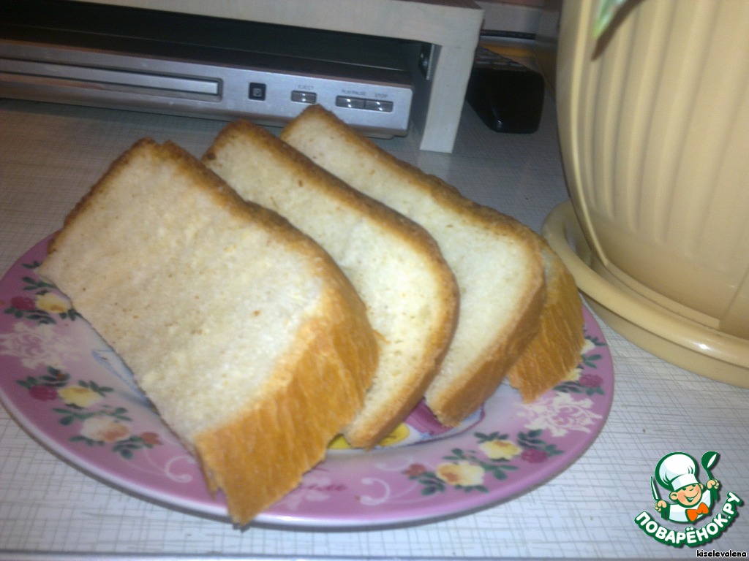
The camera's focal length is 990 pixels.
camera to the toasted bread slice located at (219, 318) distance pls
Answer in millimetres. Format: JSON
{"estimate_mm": 350}
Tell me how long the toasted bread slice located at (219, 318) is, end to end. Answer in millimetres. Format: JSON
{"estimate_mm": 125}
